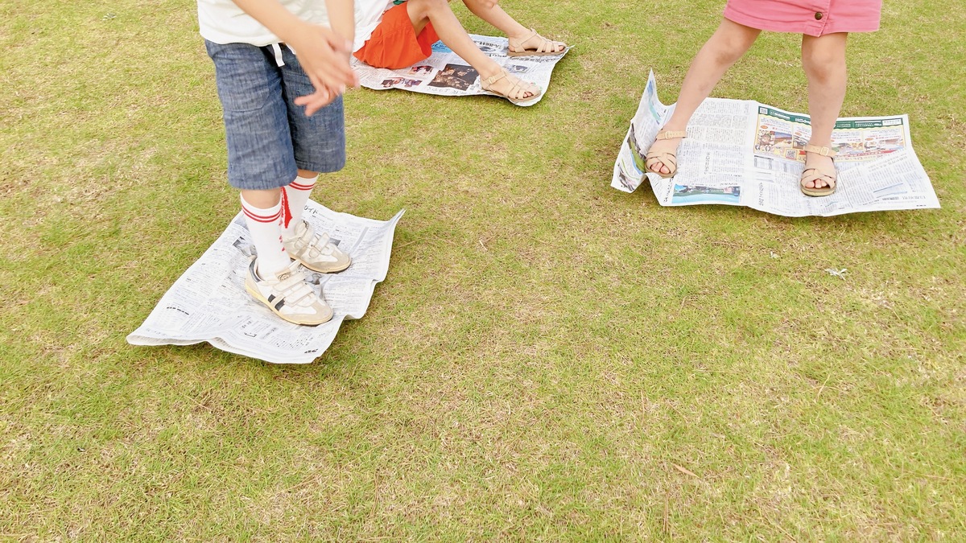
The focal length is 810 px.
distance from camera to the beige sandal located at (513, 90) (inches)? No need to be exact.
about 89 in
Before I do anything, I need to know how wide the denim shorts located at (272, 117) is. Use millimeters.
about 263 mm
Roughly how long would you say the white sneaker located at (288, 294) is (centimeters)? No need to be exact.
about 19 cm
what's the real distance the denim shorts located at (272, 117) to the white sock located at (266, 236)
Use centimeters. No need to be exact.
about 25 cm
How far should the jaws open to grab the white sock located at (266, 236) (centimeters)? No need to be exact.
about 6 cm
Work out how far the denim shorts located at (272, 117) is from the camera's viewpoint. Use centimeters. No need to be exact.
about 144 cm
